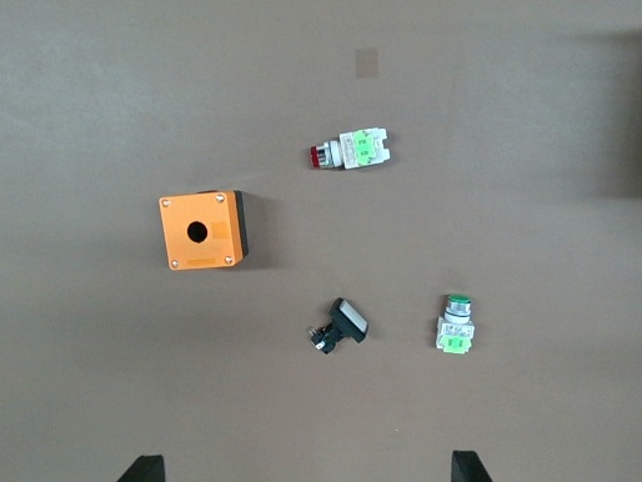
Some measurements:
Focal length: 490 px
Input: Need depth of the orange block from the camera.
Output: 50.9 cm
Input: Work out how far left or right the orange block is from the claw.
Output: left by 13.5 cm
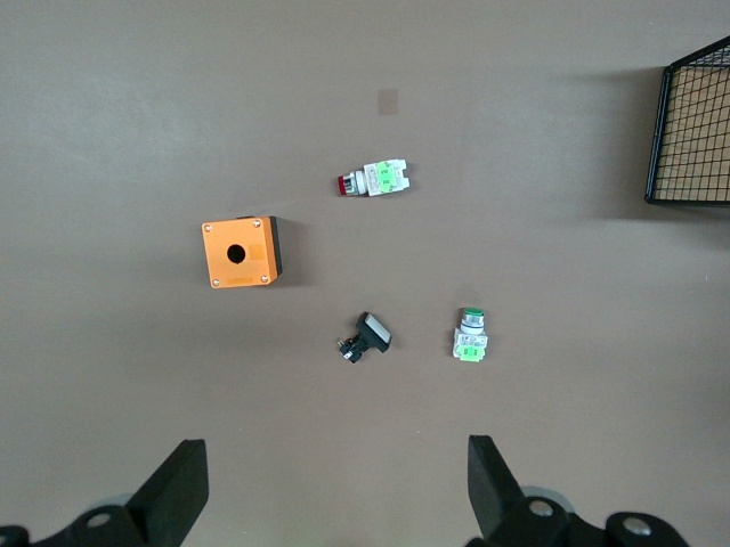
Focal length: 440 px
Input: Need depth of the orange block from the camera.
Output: 50.3 cm
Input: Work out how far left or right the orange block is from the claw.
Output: left by 13.4 cm
